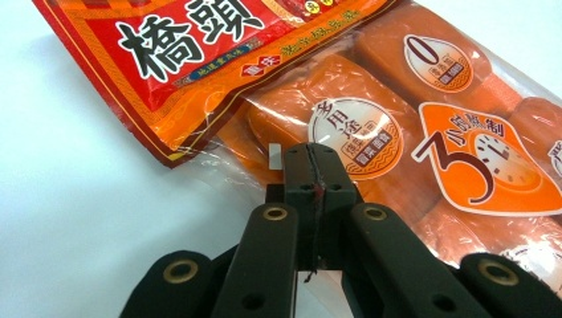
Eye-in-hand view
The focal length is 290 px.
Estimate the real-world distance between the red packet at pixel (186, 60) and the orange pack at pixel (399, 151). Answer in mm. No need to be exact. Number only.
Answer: 87
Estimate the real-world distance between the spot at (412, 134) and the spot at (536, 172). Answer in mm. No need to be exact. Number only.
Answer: 46
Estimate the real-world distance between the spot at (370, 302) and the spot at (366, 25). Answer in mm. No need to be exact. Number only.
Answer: 116
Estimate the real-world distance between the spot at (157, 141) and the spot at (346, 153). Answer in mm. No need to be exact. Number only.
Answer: 64
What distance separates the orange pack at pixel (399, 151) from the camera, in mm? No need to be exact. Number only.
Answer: 99
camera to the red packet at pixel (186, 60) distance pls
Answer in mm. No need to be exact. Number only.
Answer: 111
